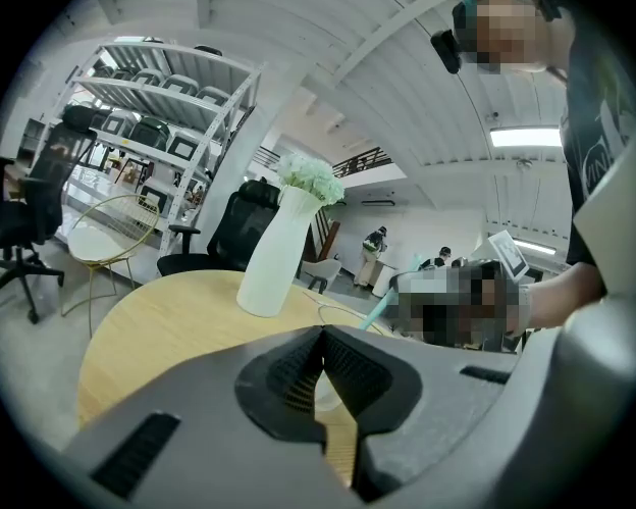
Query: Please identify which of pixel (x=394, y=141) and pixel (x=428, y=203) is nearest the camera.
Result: pixel (x=394, y=141)
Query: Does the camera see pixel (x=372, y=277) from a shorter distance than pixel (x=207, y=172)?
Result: no
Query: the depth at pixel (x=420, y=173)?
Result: 2.25 m
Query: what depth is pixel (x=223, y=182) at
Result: 1.18 m
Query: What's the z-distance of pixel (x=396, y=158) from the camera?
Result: 2.10 m
